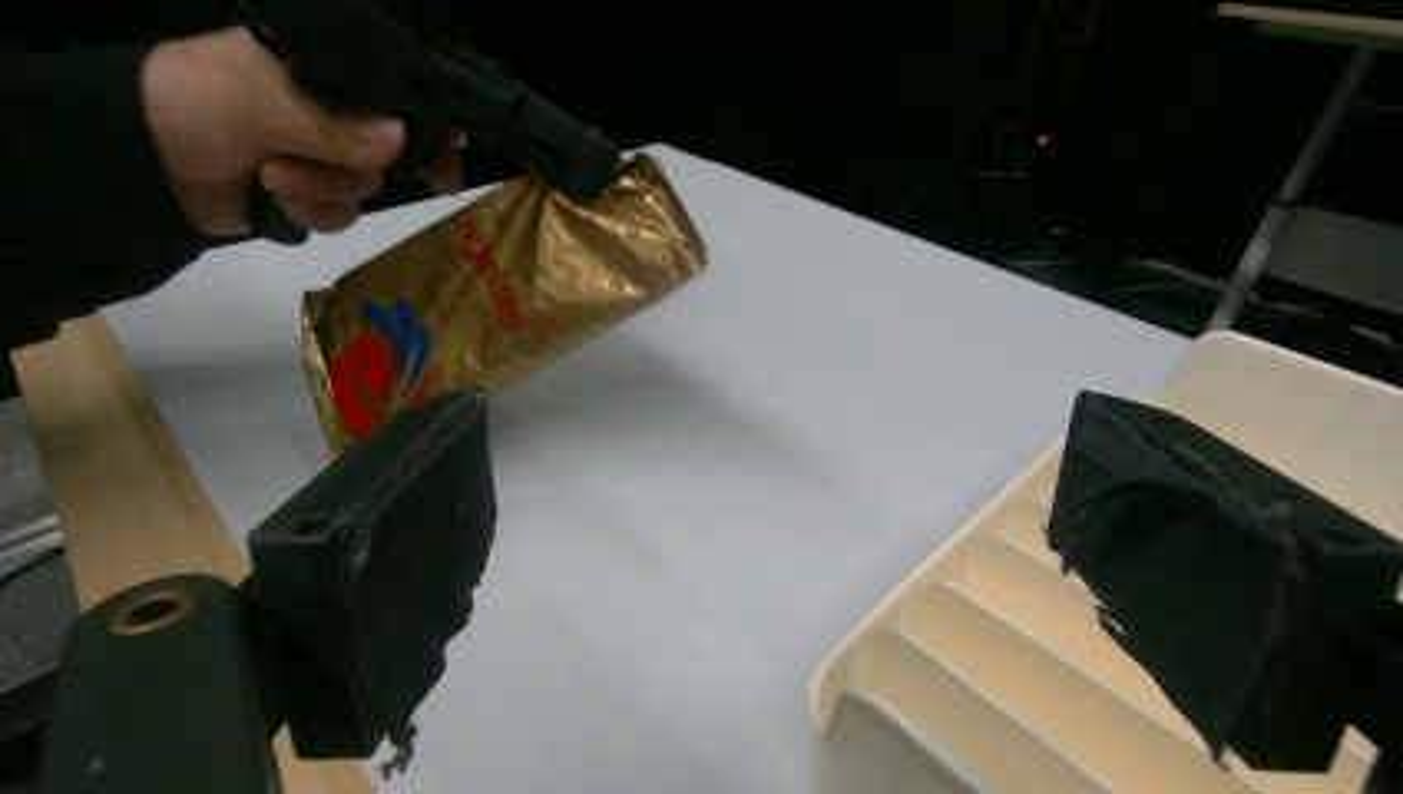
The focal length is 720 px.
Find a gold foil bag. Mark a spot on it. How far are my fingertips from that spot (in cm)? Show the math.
Where the fingertips would meet: pixel (757, 438), depth ≈ 11.2 cm
Gold foil bag: pixel (537, 266), depth ≈ 29.2 cm
Ahead = object depth - fingertip depth = 29.2 - 11.2 = 18.0 cm
Right of the fingertips ≈ -7.5 cm
Down from the fingertips ≈ -5.9 cm
Total distance = √(ahead² + right² + down²) = √(18.0² + (-7.5)² + (-5.9)²) = 20.4 cm
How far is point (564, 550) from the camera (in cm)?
29.8
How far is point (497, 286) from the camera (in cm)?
29.9
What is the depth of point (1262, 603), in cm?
6.1
